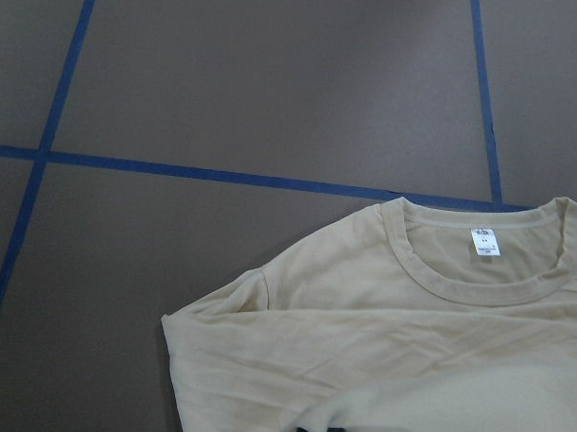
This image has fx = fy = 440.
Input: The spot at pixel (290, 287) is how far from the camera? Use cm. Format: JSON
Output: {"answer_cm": 34.4}
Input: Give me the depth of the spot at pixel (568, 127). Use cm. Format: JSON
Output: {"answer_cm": 43.6}
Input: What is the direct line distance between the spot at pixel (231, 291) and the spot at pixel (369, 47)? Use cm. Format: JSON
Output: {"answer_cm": 28.2}
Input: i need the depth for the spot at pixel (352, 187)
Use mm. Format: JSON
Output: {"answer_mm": 390}
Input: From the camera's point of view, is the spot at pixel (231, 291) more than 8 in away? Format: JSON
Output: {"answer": true}
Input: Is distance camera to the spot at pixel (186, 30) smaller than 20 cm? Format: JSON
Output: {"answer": false}
